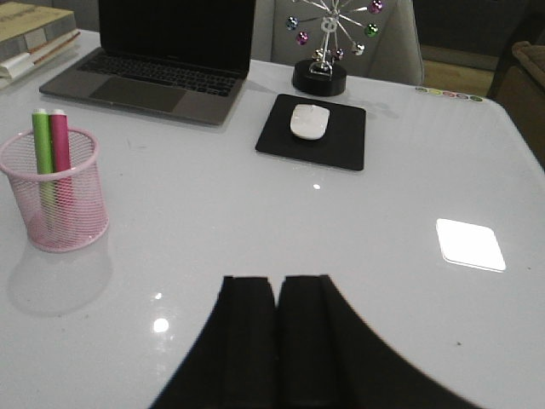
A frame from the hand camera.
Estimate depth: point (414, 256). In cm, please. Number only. 48.3
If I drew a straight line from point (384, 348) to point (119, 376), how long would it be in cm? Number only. 31.6
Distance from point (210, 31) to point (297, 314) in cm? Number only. 77.8
